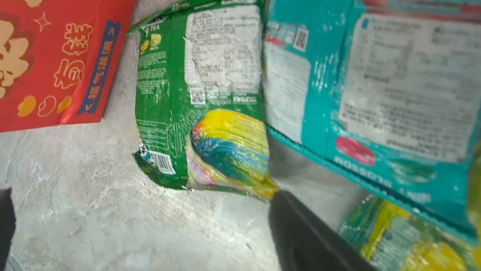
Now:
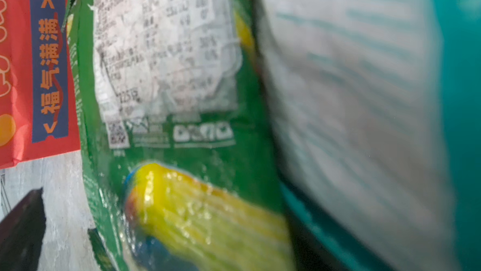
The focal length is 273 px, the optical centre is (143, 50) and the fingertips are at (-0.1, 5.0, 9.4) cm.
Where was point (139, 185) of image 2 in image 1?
[208, 119]
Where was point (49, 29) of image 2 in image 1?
[107, 48]
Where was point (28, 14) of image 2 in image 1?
[101, 37]
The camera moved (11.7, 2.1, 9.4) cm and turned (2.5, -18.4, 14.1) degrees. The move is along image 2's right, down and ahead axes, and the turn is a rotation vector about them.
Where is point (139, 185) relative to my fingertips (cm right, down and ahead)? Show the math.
In image 1: (208, 119)
Lens distortion: small
Corrected for the turn = (208, 119) rotated by (-2.5, 18.4, -14.1) degrees = (333, 111)
Parallax in x = 333 - 139 = 194 px
Pixels from centre = 333 - 143 = 190 px
Depth = (focal length * move right - pixels from centre * move ahead) / parallax = (273 * 11.7 - 190 * 9.4) / 194 = (3194.1 - 1786) / 194 = 1408.1 / 194 = 7.3 cm
Right of the camera: about -0.1 cm
Down from the camera: about 3.3 cm
Offset = (right, down, depth) - fingertips = (-0.1, 3.3, 7.3) - (-0.1, 5.0, 9.4) = (0.0, -1.7, -2.1) cm
Between the fingers? no
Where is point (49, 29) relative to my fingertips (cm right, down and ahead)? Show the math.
In image 1: (107, 48)
Lens distortion: small
Corrected for the turn = (107, 48) rotated by (-2.5, 18.4, -14.1) degrees = (197, 58)
Parallax in x = 197 - 49 = 148 px
Pixels from centre = 197 - 143 = 54 px
Depth = (focal length * move right - pixels from centre * move ahead) / parallax = (273 * 11.7 - 54 * 9.4) / 148 = (3194.1 - 507.6) / 148 = 2686.5 / 148 = 18.2 cm
Right of the camera = (x - centre x) * depth / focal length = (49 - 143) * 18.2 / 273 = -6.3 cm
Down from the camera = (y - centre y) * depth / focal length = (29 - 50) * 18.2 / 273 = -1.4 cm
Offset = (right, down, depth) - fingertips = (-6.3, -1.4, 18.2) - (-0.1, 5.0, 9.4) = (-6.2, -6.4, 8.8) cm
Between the fingers? no
